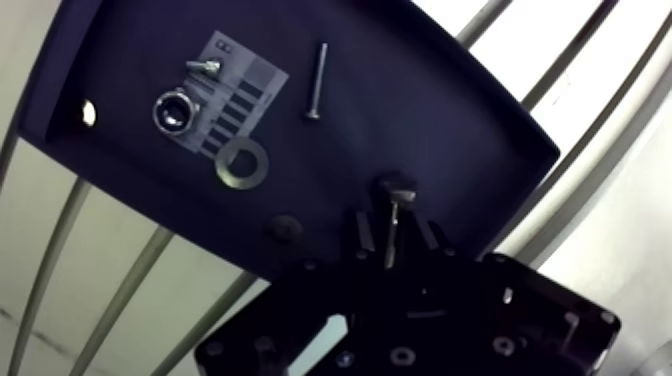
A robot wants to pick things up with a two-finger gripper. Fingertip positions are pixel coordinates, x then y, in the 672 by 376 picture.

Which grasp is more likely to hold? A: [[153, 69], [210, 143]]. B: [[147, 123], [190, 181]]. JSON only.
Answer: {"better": "A", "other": "slips"}

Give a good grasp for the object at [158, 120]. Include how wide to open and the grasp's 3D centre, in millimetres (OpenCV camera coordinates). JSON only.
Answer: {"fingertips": [[154, 71], [207, 143]], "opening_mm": 39, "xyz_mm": [-59, -36, 151]}

